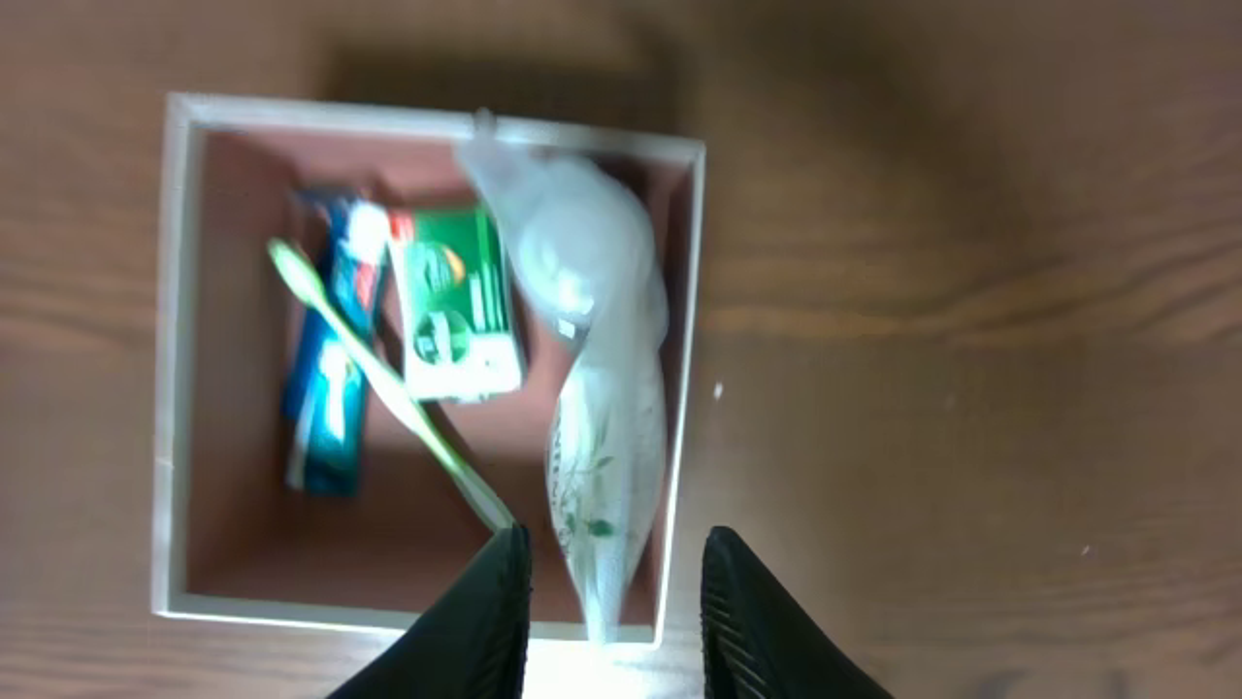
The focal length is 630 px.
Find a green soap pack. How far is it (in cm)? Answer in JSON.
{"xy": [451, 265], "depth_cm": 29.0}
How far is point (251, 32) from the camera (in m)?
0.31
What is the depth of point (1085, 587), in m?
0.34
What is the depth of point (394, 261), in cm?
29.5
